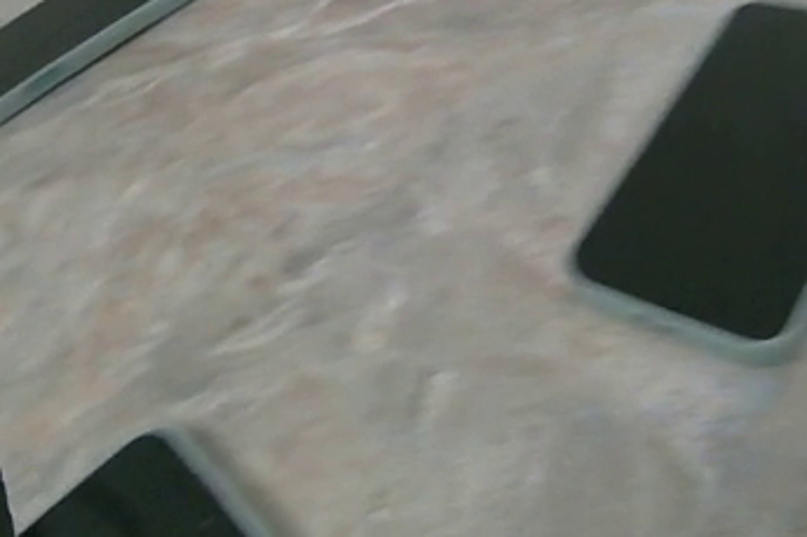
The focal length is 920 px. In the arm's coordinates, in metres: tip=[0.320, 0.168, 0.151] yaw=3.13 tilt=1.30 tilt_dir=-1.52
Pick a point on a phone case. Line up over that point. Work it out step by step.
Phone case: pixel (763, 352)
Going straight down, the gripper lands: below the image
Gap right in the image: about 0.054 m
Gap up in the image: about 0.106 m
Image right, in the arm's axes = (cos(yaw), sin(yaw)) = (cos(3.13), sin(3.13)) = (-1.000, 0.012)
Image up, in the arm's axes = (-sin(yaw), cos(yaw)) = (-0.012, -1.000)
Move = gap right * image right + gap up * image up = 0.054 * (-1.000, 0.012) + 0.106 * (-0.012, -1.000) = (-0.055, -0.105) m
Target = tip + move = (0.320, 0.168) + (-0.055, -0.105) = (0.265, 0.063) m
Length of the move = sqrt((-0.055)^2 + (-0.105)^2) = 0.119 m
Lined up before moving (within 0.02 m)? 0.119 >= 0.02, so no
